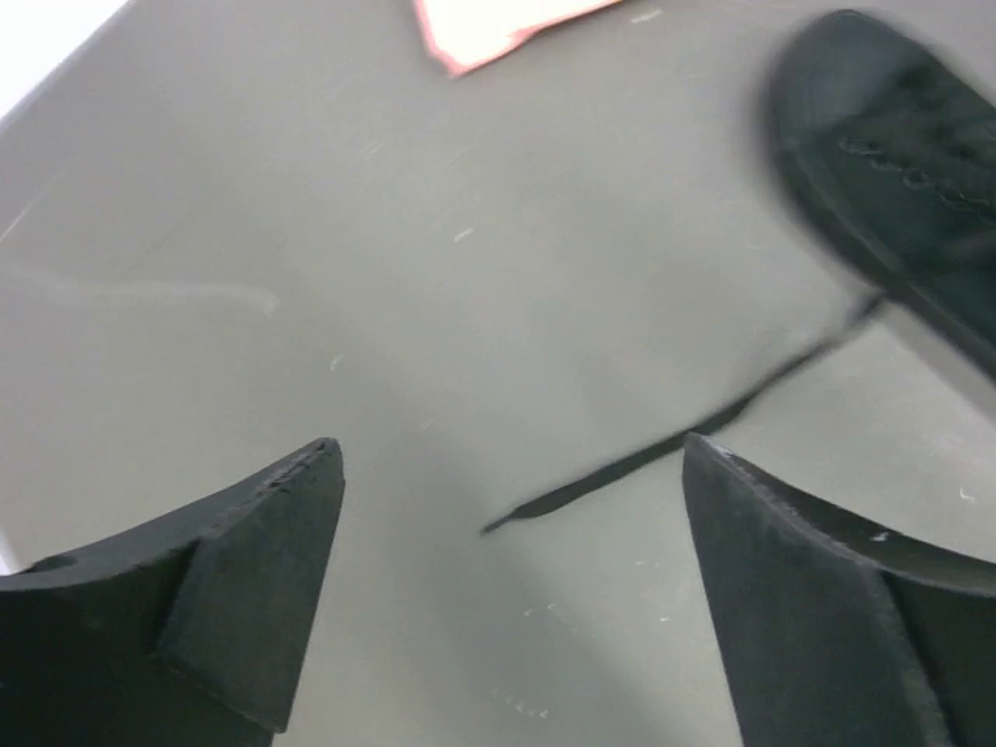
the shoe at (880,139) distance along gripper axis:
17.8 centimetres
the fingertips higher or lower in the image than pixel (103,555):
higher
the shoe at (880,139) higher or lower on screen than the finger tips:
higher
